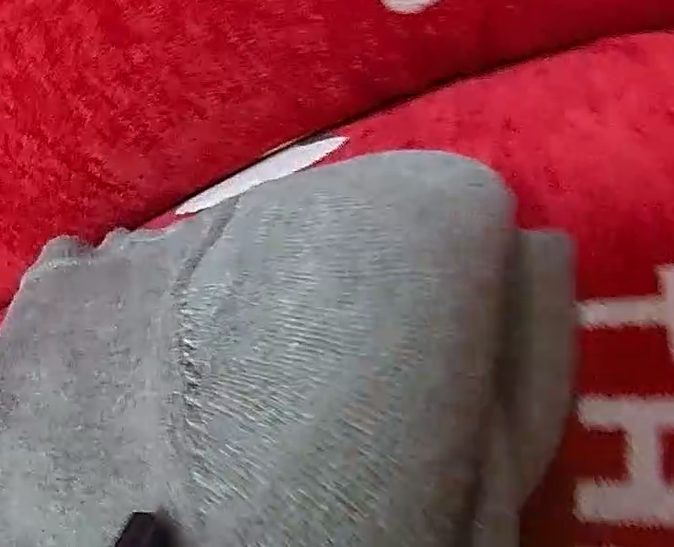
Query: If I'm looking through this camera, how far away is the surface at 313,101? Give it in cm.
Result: Approximately 25.2 centimetres.
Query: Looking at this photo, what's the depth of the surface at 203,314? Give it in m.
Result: About 0.144 metres from the camera.
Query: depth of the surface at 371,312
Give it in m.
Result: Roughly 0.122 metres from the viewpoint.
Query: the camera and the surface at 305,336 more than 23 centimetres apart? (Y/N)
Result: N
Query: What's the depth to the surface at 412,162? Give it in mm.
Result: Approximately 155 millimetres.
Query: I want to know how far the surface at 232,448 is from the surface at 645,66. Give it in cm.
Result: I'd say 19.9 centimetres.
